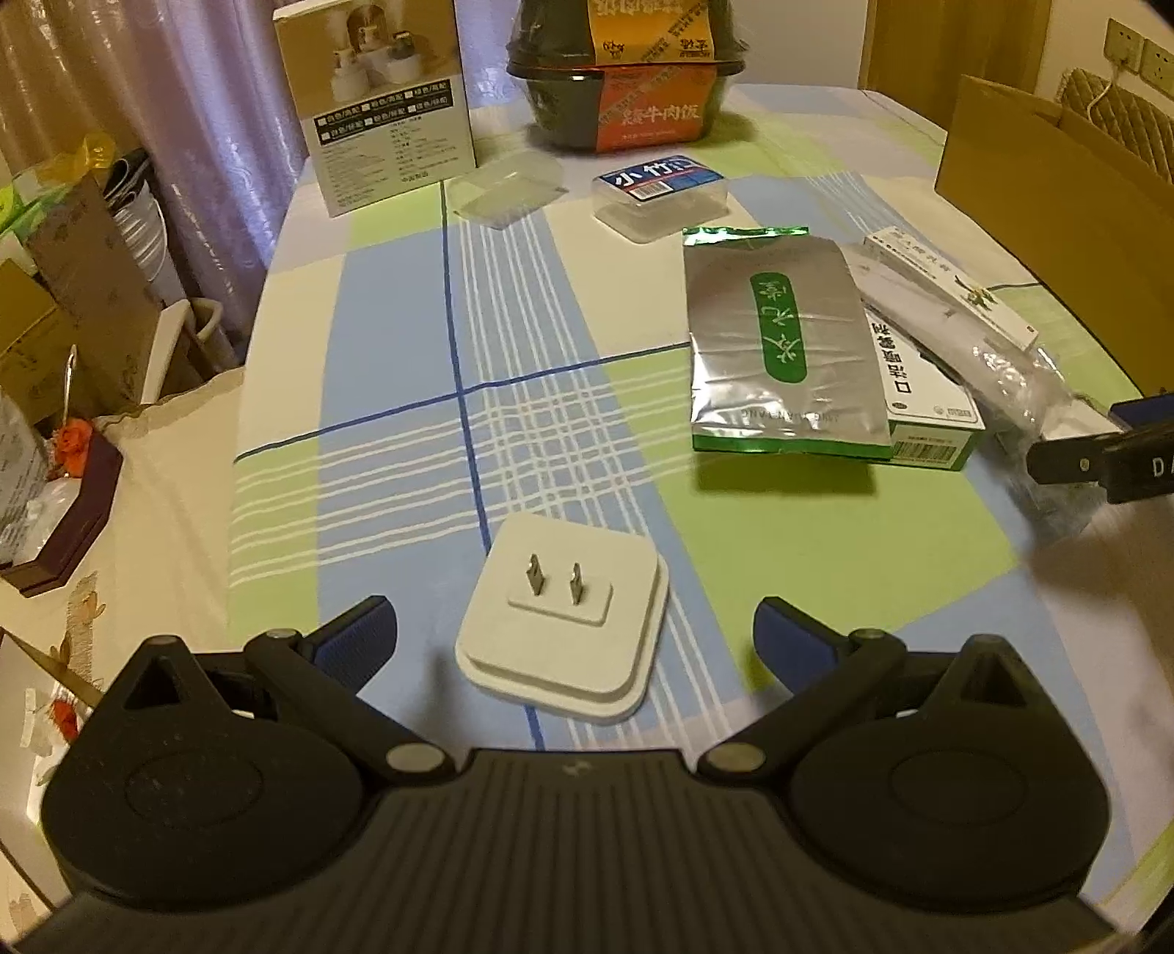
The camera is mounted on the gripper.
With the green label at (782, 346) as reference, answer right or left: where is the white square plug adapter at (566, 624) in the image? Return JSON. -> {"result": "left"}
Which way across the photo must the carton at (929, 408) be dragged so that it reaches the white square plug adapter at (566, 624)? Answer right or left. Return JSON. -> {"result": "left"}
To head to the carton at (929, 408), should the white square plug adapter at (566, 624) move down or up in the image? Return JSON. -> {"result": "up"}
Considering only width, is the white square plug adapter at (566, 624) too wide to pass between fingers opened to 5 inches? Return JSON. -> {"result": false}
Looking at the picture, is the white square plug adapter at (566, 624) down or up from the green label at (782, 346)? Just say which. Return JSON. -> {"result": "down"}
